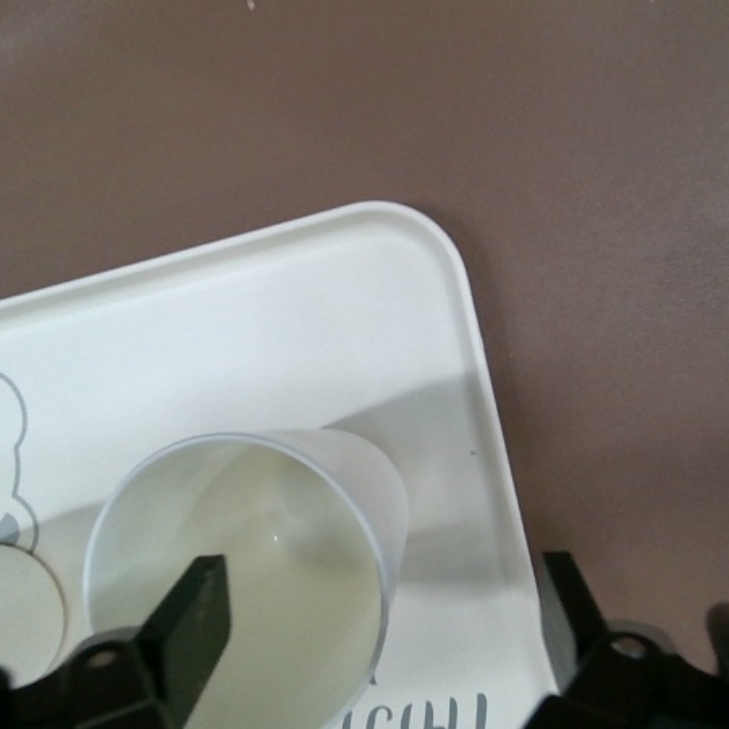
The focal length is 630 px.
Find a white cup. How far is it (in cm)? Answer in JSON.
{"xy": [299, 506], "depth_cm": 22.2}
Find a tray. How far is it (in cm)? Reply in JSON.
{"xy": [332, 317], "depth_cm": 22.6}
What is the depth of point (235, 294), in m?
0.233
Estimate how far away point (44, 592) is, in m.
0.240
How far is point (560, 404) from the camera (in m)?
0.219
